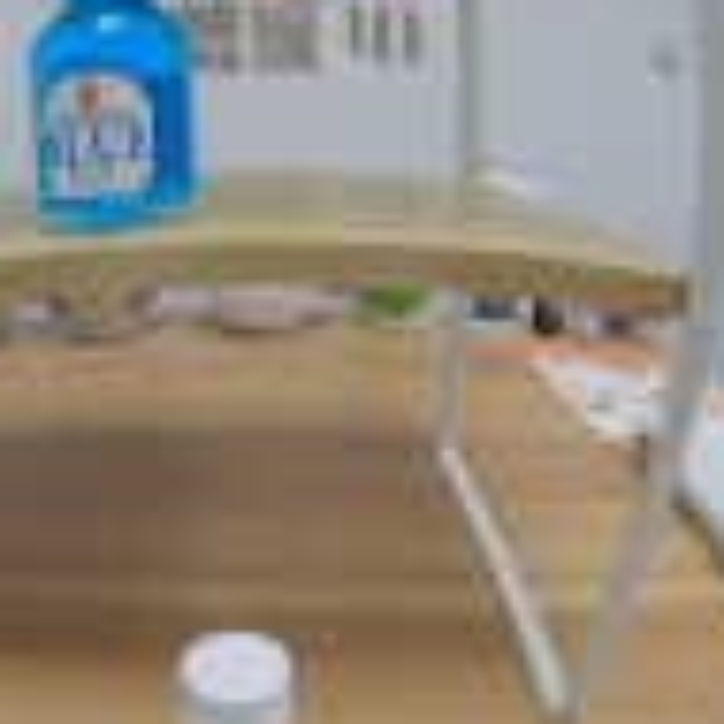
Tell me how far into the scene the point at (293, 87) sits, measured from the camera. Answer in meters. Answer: The depth is 1.805 m.
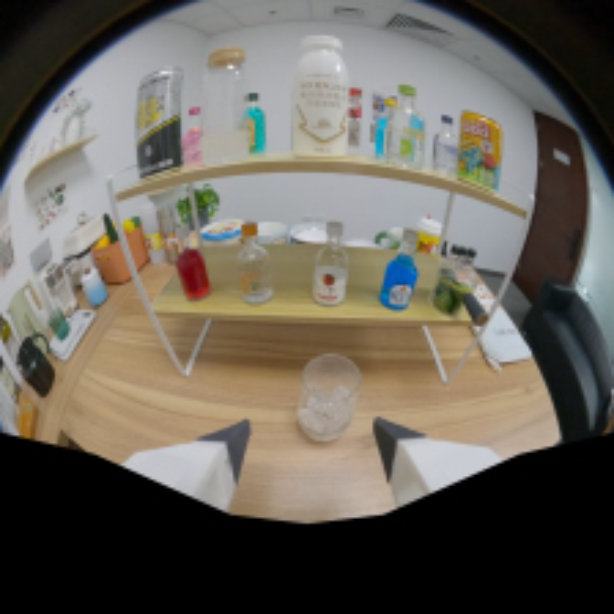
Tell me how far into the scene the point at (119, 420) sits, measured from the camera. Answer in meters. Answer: The depth is 0.286 m.
